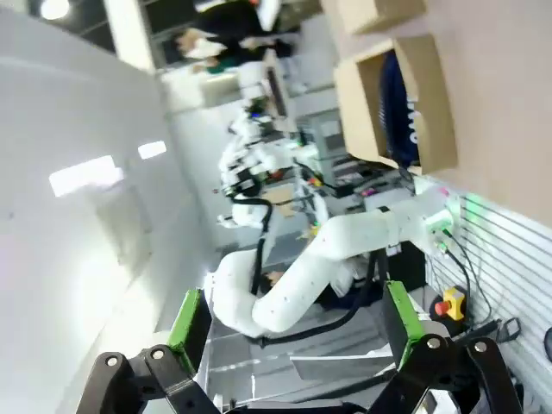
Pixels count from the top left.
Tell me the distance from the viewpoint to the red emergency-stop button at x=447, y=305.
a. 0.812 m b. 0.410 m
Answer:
a
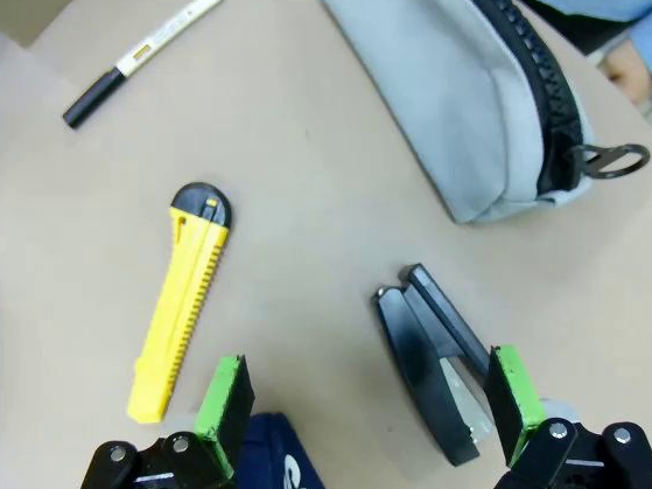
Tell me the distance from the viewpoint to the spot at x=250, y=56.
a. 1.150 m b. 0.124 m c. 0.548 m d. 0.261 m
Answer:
d
